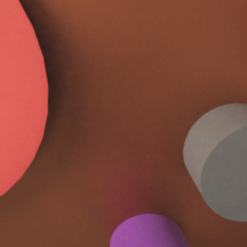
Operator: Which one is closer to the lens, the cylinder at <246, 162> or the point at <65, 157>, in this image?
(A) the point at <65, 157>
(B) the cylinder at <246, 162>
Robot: (B) the cylinder at <246, 162>
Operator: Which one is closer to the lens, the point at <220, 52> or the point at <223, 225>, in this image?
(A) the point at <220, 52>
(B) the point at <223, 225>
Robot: (A) the point at <220, 52>
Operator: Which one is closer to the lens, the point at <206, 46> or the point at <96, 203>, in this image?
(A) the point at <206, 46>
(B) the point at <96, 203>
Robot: (A) the point at <206, 46>
